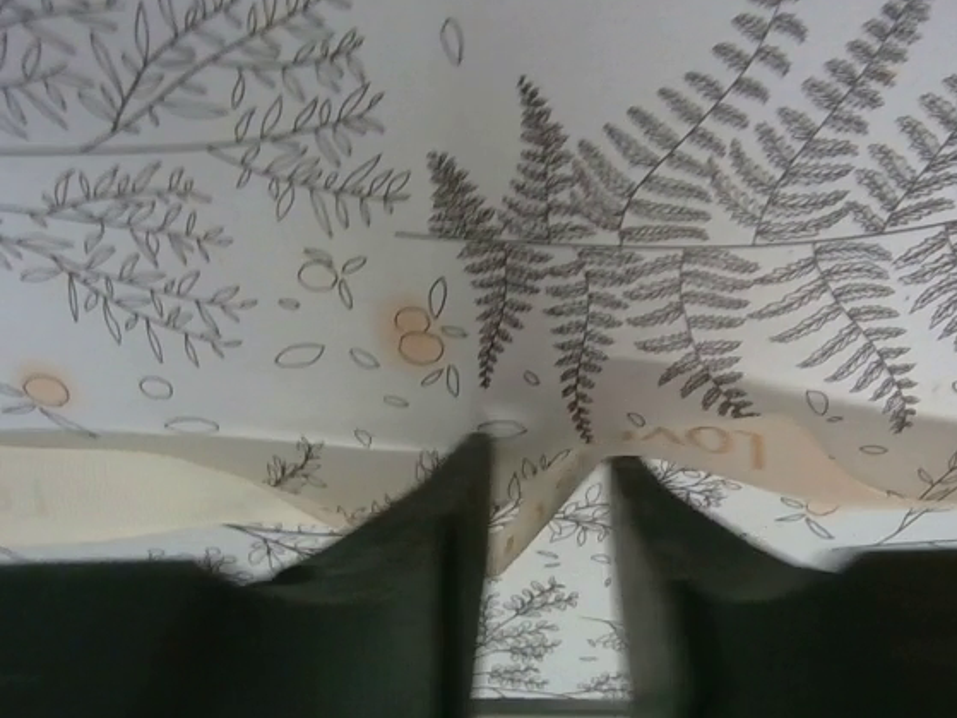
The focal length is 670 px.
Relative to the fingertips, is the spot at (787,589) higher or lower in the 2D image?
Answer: lower
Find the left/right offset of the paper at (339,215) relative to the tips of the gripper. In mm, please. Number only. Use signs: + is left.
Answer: +38
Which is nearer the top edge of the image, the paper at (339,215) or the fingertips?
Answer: the paper at (339,215)
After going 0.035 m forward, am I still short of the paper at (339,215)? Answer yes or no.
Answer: no
